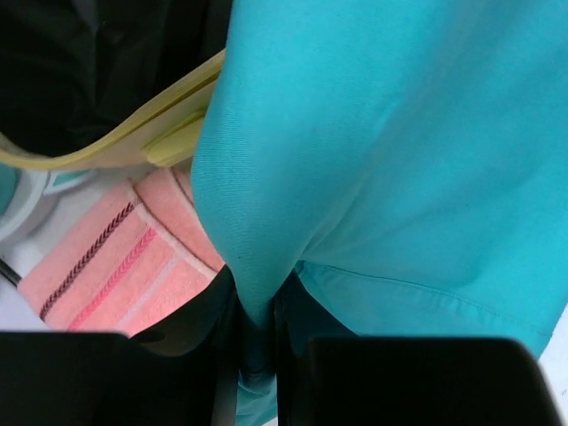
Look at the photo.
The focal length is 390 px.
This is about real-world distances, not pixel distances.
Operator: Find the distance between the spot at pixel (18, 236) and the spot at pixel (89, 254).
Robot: Around 10.1 centimetres.
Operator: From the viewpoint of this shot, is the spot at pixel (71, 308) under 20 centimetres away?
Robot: No.
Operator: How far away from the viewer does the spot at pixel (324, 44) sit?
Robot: Around 10.8 centimetres.
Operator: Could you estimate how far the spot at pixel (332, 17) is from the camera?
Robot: Around 10.6 centimetres.
